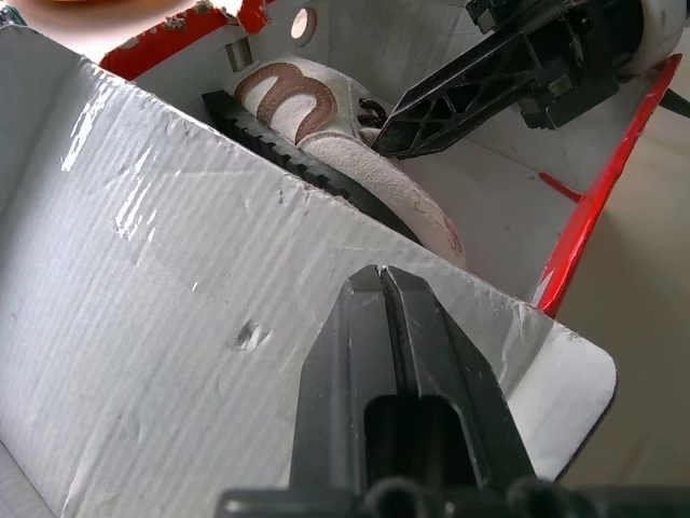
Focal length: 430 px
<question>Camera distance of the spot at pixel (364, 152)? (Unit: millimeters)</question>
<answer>135 millimeters.</answer>
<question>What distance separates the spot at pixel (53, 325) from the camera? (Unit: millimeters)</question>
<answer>118 millimeters.</answer>
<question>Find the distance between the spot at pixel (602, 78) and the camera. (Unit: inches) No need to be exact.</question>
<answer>5 inches.</answer>
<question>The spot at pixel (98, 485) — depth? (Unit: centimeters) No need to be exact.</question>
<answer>10 centimeters.</answer>
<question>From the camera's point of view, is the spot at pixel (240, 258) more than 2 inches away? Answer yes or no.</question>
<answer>Yes.</answer>
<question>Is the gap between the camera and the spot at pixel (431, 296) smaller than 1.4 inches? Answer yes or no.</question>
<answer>No.</answer>
